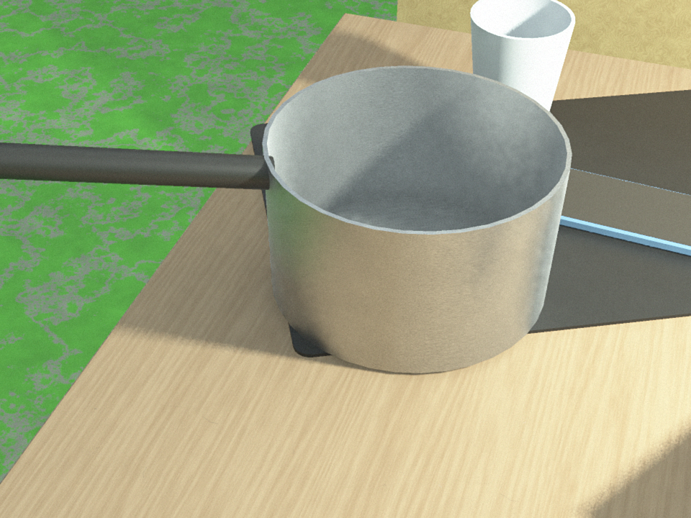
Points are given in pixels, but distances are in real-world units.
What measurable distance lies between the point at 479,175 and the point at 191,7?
6.250ft

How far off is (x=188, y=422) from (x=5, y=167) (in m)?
0.19

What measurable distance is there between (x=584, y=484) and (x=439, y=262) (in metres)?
0.16

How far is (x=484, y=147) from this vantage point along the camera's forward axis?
32.92 inches

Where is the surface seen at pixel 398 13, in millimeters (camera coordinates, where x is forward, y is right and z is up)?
(1399, 65, 301)

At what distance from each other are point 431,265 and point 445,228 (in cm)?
17.8

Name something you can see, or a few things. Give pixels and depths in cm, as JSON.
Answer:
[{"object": "pot", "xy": [385, 178], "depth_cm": 87.3}]

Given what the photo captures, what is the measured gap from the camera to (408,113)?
0.84m

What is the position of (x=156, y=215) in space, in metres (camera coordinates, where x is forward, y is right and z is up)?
(1.999, -0.331, 0.076)

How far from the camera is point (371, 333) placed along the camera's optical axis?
72.1cm

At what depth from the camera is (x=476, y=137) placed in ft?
2.74

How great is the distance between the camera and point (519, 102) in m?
0.79

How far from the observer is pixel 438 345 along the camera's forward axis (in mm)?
724

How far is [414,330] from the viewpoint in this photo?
71.4 cm

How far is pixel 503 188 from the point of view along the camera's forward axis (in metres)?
0.84

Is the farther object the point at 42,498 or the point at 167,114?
the point at 167,114

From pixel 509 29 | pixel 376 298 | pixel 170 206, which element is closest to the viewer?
pixel 376 298

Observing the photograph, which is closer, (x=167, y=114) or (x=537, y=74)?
(x=537, y=74)
